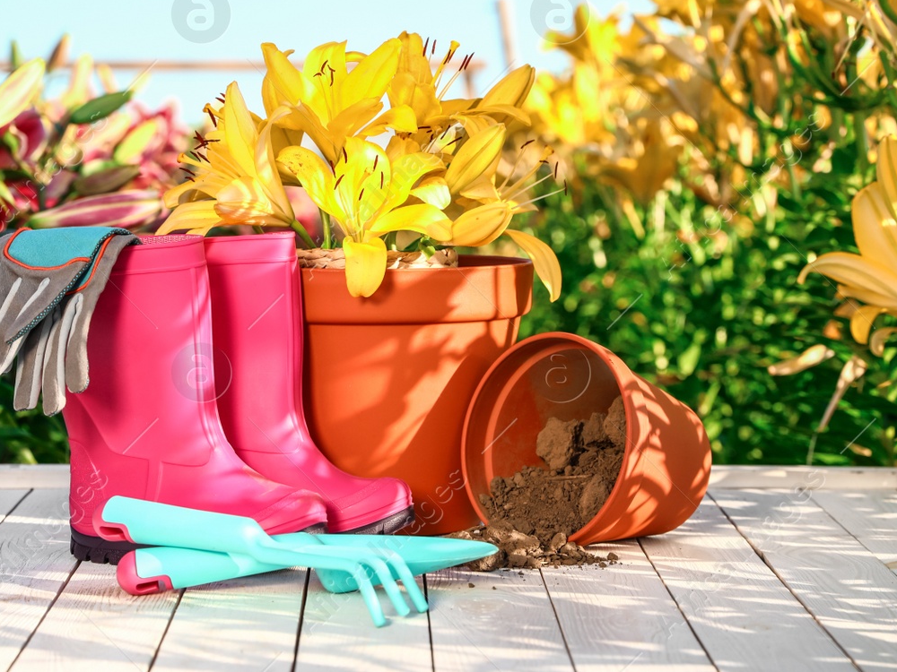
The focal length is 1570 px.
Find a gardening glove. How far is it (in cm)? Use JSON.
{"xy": [15, 292], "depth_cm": 117.8}
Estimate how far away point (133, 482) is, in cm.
120.9
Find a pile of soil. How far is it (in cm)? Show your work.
Position in the image: (553, 495)
Endpoints: (489, 571), (624, 407)
Size in pixels = sqrt((624 - 489)^2 + (571 - 407)^2) = 212 px
Real size: about 17.2 cm
Depth = focal length * real size / size in pixels = 1570 * 17.2 / 212 = 127.4 cm
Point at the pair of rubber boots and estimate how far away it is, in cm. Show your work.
Position in the image: (209, 397)
Endpoints: (123, 251), (287, 532)
Size in pixels = sqrt((287 - 123)^2 + (532 - 251)^2) = 325 px
Real size: about 25.1 cm
Depth = focal length * real size / size in pixels = 1570 * 25.1 / 325 = 121.3 cm
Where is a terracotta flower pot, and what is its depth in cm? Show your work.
Position in the image: (407, 371)
Endpoints: (410, 529), (436, 268)
Size in pixels = sqrt((436 - 410)^2 + (529 - 268)^2) = 262 px
Real size: about 21.1 cm
Depth = focal length * real size / size in pixels = 1570 * 21.1 / 262 = 126.4 cm
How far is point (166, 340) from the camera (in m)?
1.205
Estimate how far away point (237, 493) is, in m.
1.184
